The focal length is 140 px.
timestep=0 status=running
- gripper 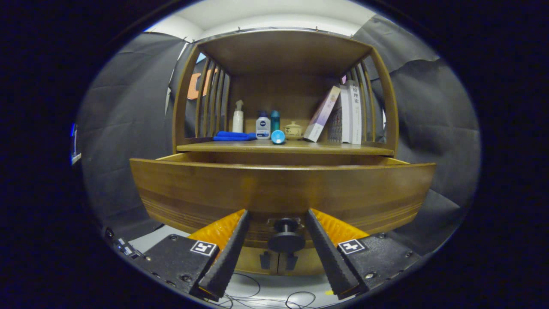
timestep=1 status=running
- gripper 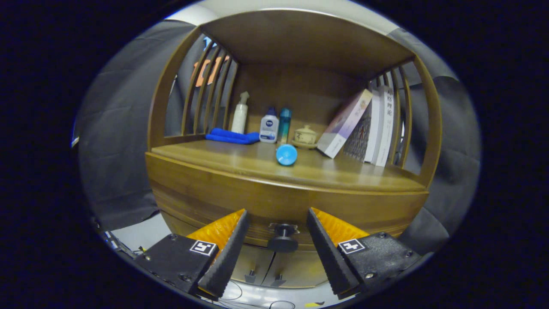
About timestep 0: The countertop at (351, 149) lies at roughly 264 millimeters from the camera.
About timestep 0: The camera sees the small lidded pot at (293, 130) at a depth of 510 millimeters.
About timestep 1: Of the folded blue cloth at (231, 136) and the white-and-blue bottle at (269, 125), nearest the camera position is the folded blue cloth.
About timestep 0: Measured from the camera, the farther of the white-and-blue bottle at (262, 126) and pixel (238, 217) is the white-and-blue bottle at (262, 126).
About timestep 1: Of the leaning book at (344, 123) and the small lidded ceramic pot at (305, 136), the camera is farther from the small lidded ceramic pot.
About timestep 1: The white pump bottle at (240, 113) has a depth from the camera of 441 millimeters.
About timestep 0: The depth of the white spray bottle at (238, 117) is 543 millimeters.
